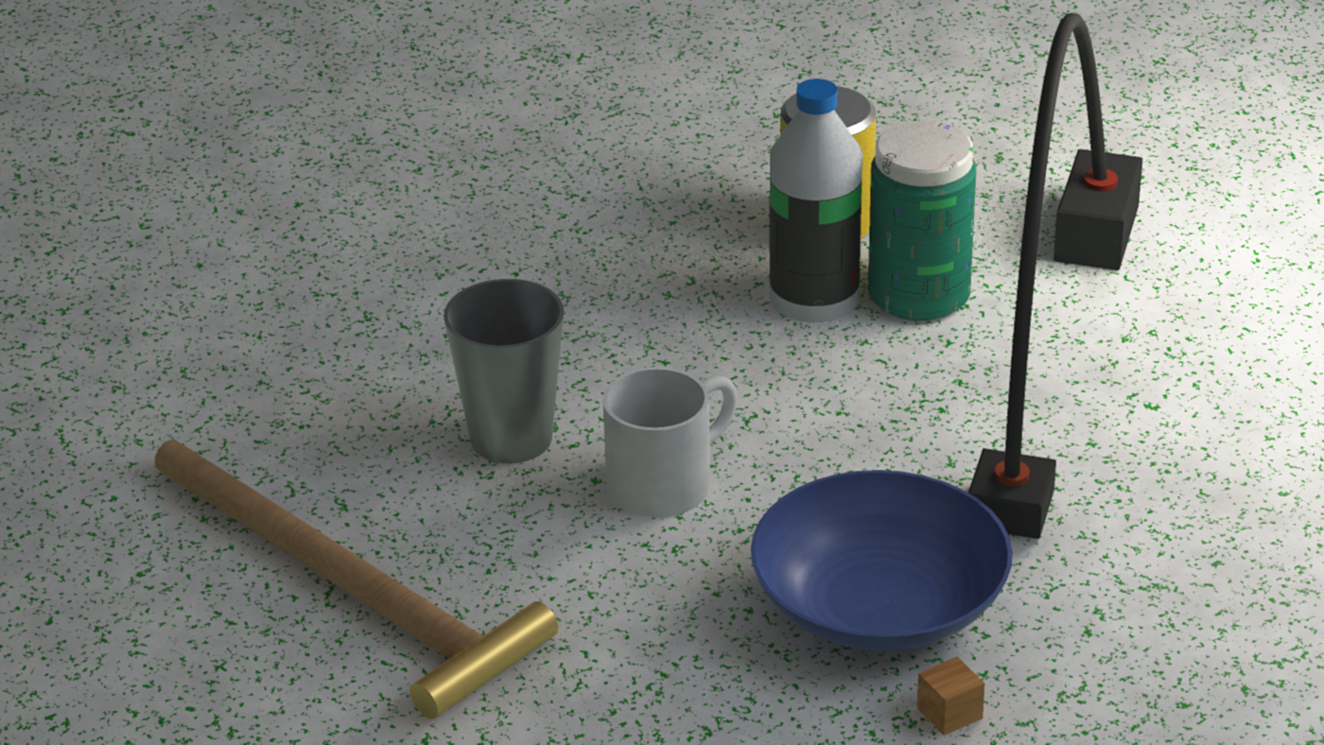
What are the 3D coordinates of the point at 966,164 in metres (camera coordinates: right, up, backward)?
(0.225, 0.153, -2.297)

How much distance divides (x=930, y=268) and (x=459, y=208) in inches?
16.04

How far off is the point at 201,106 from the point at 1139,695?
40.60 inches

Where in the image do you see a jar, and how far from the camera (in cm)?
[921,220], 230.4 cm

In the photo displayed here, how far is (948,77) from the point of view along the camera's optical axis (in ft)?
8.703

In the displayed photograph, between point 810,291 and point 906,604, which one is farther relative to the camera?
point 810,291

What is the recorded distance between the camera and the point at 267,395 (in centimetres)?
230.4

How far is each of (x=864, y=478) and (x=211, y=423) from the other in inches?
19.32

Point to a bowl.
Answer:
[880,559]

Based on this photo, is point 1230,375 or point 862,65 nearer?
point 1230,375

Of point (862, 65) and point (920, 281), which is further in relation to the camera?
point (862, 65)

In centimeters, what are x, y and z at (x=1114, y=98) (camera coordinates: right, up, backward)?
(38.2, 23.1, -262.0)

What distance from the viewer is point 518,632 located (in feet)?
6.712

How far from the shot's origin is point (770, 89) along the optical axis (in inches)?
104.07

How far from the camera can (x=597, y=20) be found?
2.744 m

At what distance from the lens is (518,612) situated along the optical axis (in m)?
2.064

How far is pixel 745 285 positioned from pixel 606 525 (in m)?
0.310

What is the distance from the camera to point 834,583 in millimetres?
2112

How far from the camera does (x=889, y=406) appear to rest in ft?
7.477
